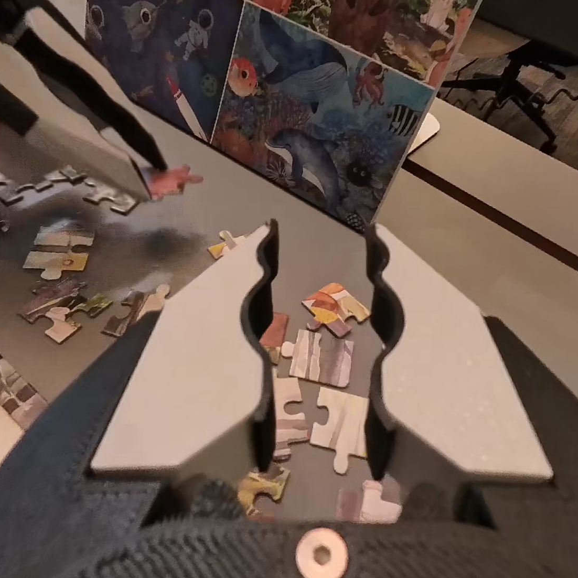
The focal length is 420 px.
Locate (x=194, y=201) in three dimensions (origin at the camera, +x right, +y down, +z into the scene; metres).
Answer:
(-0.065, -0.064, 0.308)

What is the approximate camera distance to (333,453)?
21.2 cm

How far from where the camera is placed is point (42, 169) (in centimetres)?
22.8

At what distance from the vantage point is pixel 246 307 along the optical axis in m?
0.10

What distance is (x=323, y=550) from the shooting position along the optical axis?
0.05 meters

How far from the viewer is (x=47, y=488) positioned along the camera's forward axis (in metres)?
0.07

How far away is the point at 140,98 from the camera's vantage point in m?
0.37

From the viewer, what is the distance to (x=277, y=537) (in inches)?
2.11

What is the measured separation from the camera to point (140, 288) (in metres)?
0.26

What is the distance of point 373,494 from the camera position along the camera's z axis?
20.1 centimetres

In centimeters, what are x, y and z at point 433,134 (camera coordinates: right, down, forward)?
(15.5, -16.5, 42.4)
